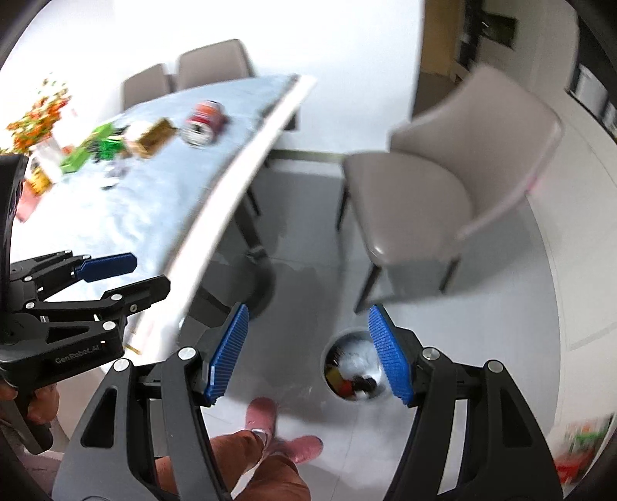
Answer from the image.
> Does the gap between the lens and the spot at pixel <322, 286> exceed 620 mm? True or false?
true
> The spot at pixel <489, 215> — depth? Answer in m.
The depth is 0.455 m.
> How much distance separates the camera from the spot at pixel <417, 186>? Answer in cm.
About 69.1 cm from the camera.
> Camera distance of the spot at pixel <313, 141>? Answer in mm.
Depth: 1345 mm.
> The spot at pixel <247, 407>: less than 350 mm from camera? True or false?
false
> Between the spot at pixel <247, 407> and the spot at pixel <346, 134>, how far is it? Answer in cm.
145.0 cm or so.
